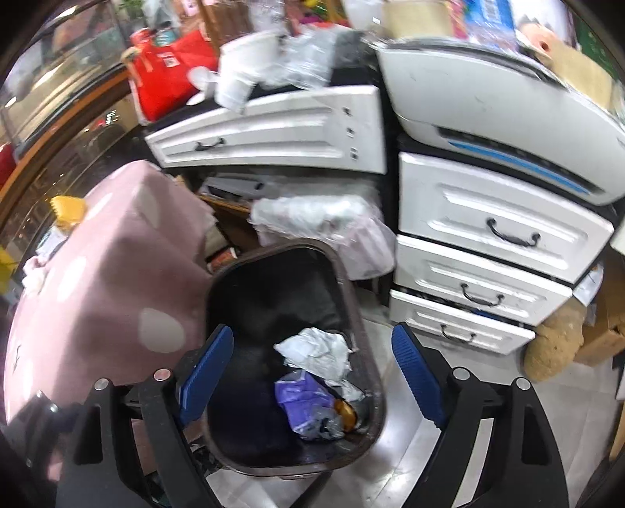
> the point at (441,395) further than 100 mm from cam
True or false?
false
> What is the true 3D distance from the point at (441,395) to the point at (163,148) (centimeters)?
84.2 cm
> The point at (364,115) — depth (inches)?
11.1 in
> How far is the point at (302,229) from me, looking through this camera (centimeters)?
51.3 cm
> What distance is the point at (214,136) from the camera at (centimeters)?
45.4 cm
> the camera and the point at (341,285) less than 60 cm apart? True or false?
true
